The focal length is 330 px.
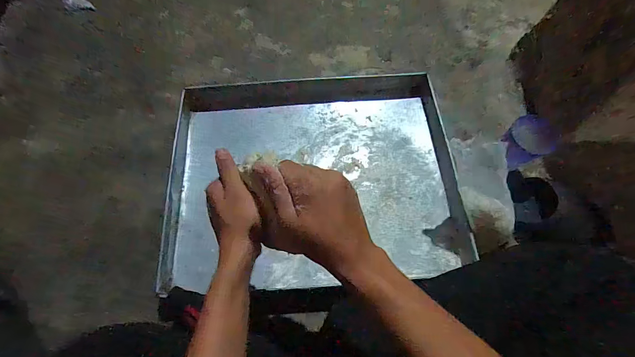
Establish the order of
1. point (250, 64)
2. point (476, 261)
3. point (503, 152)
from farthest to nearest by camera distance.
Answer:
point (250, 64) → point (476, 261) → point (503, 152)

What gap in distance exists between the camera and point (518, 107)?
26.97 inches

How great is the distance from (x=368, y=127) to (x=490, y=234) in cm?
30.3

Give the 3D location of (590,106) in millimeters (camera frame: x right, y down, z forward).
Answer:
(481, -126, 581)

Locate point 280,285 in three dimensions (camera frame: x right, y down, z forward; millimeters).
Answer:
(-63, 181, 558)

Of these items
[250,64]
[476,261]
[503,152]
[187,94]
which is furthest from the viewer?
[250,64]

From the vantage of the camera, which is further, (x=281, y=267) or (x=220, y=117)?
(x=220, y=117)

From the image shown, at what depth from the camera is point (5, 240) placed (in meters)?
0.46

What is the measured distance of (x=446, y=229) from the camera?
1.948 feet

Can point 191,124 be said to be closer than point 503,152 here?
No

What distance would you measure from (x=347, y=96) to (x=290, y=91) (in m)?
0.13

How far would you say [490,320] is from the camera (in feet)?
1.73

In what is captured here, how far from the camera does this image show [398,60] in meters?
0.75

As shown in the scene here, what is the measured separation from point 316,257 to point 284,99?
473 millimetres

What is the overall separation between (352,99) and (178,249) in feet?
1.50

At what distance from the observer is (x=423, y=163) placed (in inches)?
25.64

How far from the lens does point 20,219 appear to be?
48.0cm

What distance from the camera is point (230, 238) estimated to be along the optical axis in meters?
0.37

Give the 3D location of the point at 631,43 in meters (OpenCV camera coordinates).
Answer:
(0.475, -0.204, 0.498)

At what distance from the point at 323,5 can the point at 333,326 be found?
748 mm

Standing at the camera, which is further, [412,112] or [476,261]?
[412,112]

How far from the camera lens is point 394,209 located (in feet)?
2.02

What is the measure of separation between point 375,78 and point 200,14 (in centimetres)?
50.2
